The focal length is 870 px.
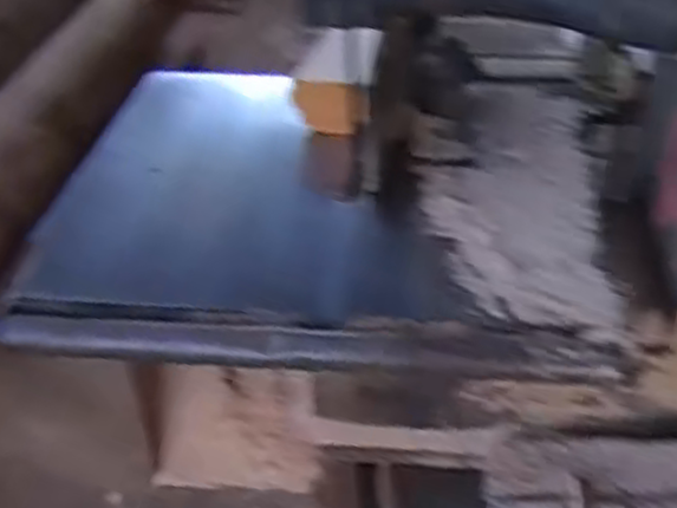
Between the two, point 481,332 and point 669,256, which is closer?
point 481,332

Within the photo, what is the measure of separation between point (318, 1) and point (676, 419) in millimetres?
753

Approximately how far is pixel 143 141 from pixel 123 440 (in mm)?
472

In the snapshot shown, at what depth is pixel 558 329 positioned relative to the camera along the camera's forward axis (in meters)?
1.033

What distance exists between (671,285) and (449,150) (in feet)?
1.300

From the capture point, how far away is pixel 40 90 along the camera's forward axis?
1424 millimetres

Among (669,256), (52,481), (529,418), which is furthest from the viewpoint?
(52,481)

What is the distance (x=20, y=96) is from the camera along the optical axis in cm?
140.2

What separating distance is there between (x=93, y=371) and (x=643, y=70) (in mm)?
998

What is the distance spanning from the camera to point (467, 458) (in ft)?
4.280

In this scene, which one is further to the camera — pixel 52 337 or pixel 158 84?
pixel 158 84

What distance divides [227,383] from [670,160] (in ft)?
2.326

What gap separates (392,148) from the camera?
4.199 feet

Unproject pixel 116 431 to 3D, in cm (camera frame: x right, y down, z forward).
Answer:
(-34.4, 27.6, 136.7)

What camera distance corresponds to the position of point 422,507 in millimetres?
1674

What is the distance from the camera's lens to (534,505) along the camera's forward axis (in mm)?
1070

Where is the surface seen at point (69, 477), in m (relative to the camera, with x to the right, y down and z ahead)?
(-0.426, 0.354, 1.398)

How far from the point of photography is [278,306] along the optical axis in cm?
103.8

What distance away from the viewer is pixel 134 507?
1.450 m

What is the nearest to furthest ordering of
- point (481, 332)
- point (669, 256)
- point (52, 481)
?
point (481, 332) < point (669, 256) < point (52, 481)

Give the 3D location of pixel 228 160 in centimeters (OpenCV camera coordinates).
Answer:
(-17.8, -15.3, 142.5)

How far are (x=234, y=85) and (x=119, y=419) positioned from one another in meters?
0.584

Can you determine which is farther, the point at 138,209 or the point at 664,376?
the point at 138,209
